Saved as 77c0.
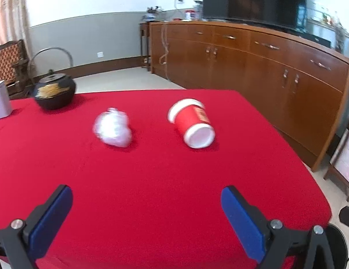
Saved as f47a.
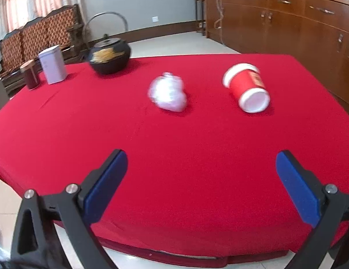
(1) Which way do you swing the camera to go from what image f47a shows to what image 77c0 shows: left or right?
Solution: Right
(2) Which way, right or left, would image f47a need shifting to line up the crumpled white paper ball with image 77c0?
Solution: Left
